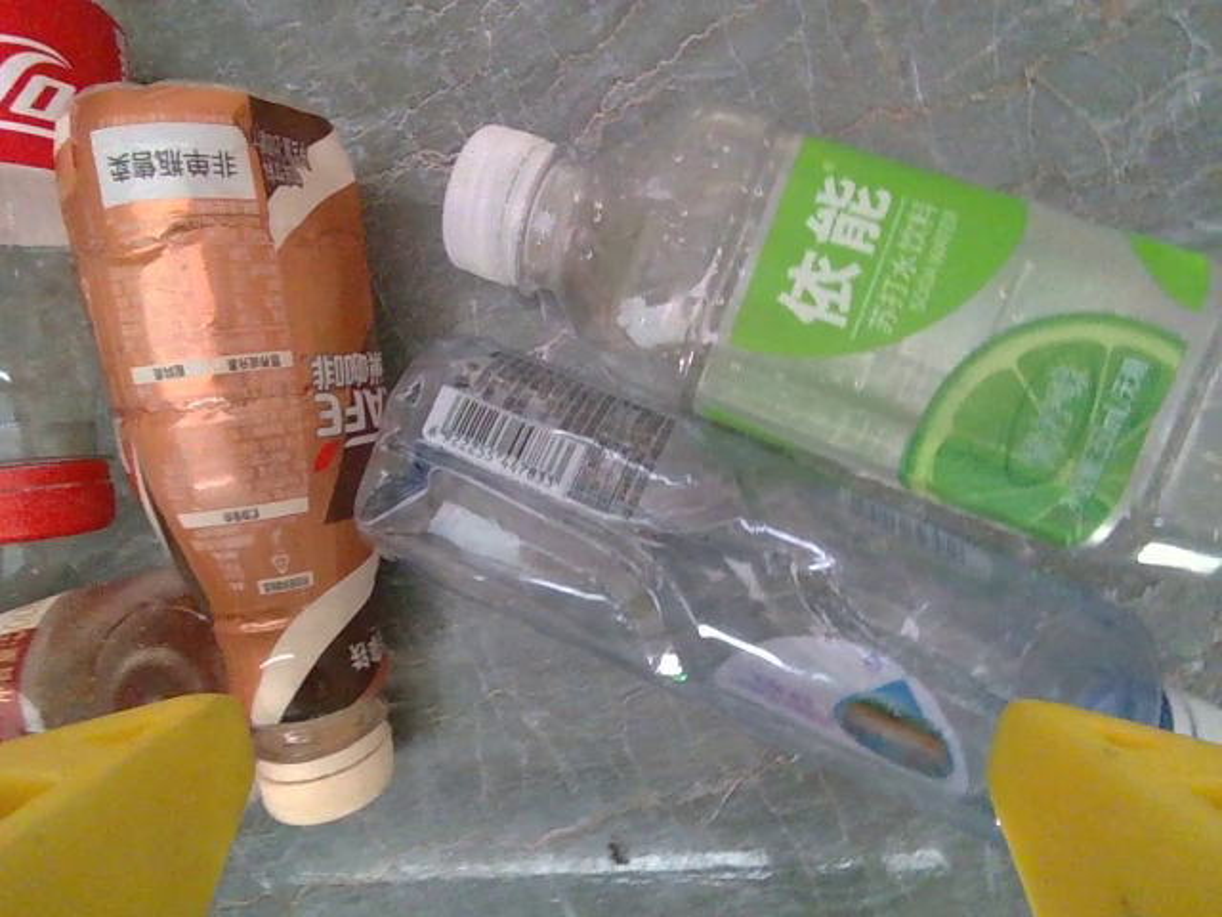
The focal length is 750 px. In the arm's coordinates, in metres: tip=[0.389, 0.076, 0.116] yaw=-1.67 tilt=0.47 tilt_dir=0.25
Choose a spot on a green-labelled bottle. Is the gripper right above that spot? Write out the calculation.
Green-labelled bottle: at (860, 323)
Spot straight below the gripper: (665, 634)
Offset right in the image ≈ 0.035 m
Offset up in the image ≈ 0.057 m
Image right, in the arm's axes = (cos(yaw), sin(yaw)) = (cos(-1.67), sin(-1.67)) = (-0.099, -0.995)
Image up, in the arm's axes = (-sin(yaw), cos(yaw)) = (0.995, -0.099)
Move = offset right × image right + offset up × image up = 0.035 × (-0.099, -0.995) + 0.057 × (0.995, -0.099) = (0.053, -0.040) m
New position = tip + move = (0.389, 0.076) + (0.053, -0.040) = (0.442, 0.036) m
Length of the move = √(0.053² + (-0.040)²) = 0.066 m
Lined up (within 0.02 m)? 0.066 ≥ 0.02, so no
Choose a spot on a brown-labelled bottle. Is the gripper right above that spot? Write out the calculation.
Brown-labelled bottle: at (239, 421)
Spot straight below the gripper: (665, 634)
Offset right in the image ≈ -0.084 m
Offset up in the image ≈ 0.041 m
Image right, in the arm's axes = (cos(yaw), sin(yaw)) = (cos(-1.67), sin(-1.67)) = (-0.099, -0.995)
Image up, in the arm's axes = (-sin(yaw), cos(yaw)) = (0.995, -0.099)
Move = offset right × image right + offset up × image up = -0.084 × (-0.099, -0.995) + 0.041 × (0.995, -0.099) = (0.049, 0.080) m
New position = tip + move = (0.389, 0.076) + (0.049, 0.080) = (0.438, 0.156) m
Length of the move = √(0.049² + 0.080²) = 0.094 m
Lined up (within 0.02 m)? 0.094 ≥ 0.02, so no
